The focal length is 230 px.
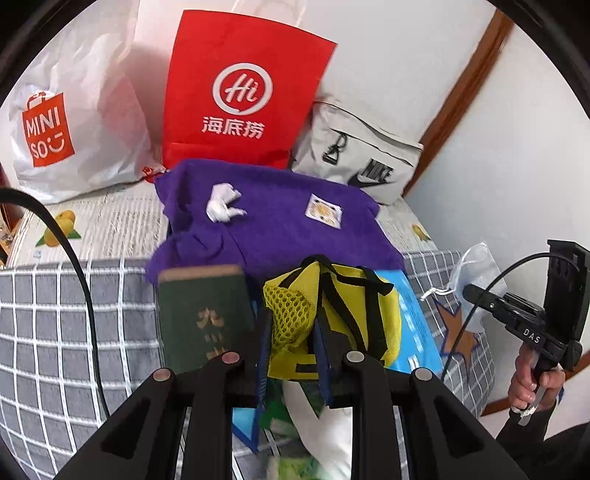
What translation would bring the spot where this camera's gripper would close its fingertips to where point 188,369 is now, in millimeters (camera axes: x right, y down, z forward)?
(-72, 45, 3)

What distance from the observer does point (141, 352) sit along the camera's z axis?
166mm

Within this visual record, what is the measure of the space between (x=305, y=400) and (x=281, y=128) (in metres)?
0.372

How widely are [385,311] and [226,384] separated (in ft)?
0.365

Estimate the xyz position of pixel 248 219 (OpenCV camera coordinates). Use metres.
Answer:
(-0.061, -0.054, 0.319)

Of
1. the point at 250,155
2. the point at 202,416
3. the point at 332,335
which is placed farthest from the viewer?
the point at 250,155

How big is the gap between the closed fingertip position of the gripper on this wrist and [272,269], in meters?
0.124

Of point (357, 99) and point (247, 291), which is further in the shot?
point (357, 99)

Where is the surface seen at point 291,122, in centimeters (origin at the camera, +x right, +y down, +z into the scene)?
(0.1, -21.5, 32.0)

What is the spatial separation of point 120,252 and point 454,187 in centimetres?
83.7

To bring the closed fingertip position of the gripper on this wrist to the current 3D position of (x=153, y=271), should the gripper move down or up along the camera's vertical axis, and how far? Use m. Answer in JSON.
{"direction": "up", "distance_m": 0.021}

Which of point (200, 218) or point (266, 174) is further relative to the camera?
point (266, 174)

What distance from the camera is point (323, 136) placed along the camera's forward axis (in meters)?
0.375

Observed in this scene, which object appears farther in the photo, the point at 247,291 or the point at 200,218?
the point at 200,218

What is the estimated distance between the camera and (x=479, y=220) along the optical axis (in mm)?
500

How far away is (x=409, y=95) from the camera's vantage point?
45.1cm

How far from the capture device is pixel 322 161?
390 millimetres

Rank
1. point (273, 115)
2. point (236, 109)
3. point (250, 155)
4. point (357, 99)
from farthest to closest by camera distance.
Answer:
1. point (357, 99)
2. point (250, 155)
3. point (273, 115)
4. point (236, 109)

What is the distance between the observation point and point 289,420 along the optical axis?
18.0 cm

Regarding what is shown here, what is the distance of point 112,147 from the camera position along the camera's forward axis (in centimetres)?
20.3

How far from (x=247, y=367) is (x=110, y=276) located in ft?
0.680

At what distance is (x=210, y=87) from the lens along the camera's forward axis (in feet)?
0.779

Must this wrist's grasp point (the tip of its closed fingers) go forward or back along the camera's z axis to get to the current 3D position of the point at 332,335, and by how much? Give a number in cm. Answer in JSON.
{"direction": "back", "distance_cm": 4.0}

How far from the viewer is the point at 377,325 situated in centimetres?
13.1

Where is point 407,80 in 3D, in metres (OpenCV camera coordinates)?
(0.312, -0.473, 0.408)

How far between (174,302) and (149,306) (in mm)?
66

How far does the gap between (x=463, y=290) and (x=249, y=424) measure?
256 mm
